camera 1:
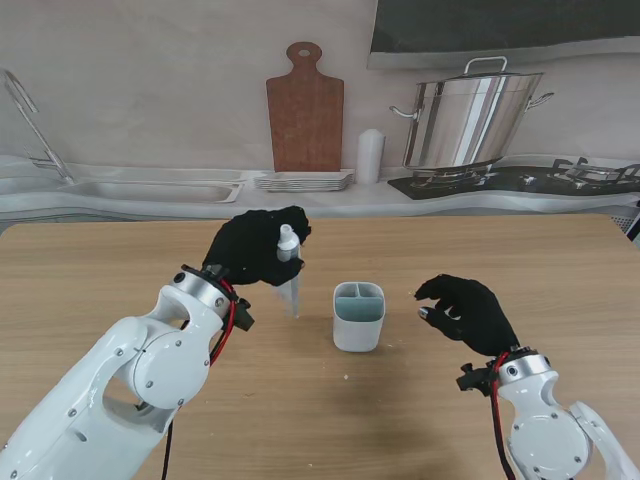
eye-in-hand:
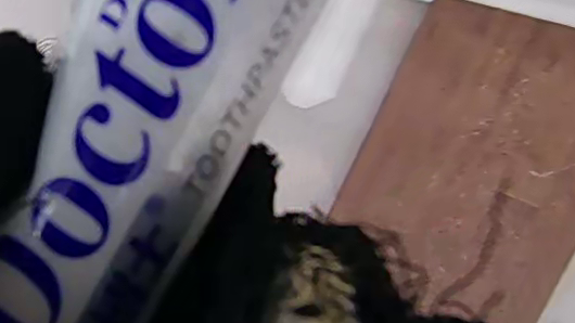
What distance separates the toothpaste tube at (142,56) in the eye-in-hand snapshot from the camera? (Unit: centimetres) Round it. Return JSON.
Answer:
{"answer_cm": 7}
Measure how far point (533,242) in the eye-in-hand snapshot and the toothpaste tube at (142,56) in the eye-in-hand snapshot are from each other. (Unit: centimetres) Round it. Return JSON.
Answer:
{"answer_cm": 45}
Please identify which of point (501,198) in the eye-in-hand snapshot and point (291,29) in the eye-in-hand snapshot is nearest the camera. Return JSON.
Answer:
{"answer": "point (291,29) in the eye-in-hand snapshot"}
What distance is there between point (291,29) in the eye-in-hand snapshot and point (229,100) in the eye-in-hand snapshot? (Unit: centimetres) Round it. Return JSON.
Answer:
{"answer_cm": 1}
